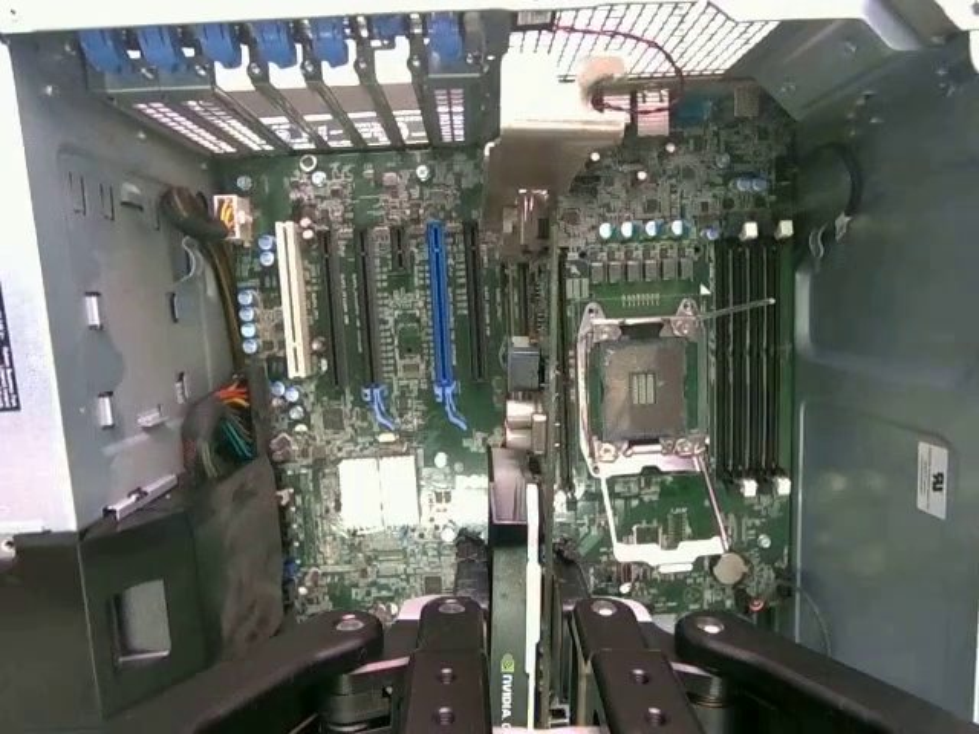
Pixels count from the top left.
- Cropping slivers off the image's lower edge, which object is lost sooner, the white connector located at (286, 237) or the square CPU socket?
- the square CPU socket
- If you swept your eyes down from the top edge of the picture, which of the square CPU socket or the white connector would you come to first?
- the white connector
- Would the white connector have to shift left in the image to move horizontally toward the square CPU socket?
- no
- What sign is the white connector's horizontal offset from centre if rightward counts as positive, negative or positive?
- negative
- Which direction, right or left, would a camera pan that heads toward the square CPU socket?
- right
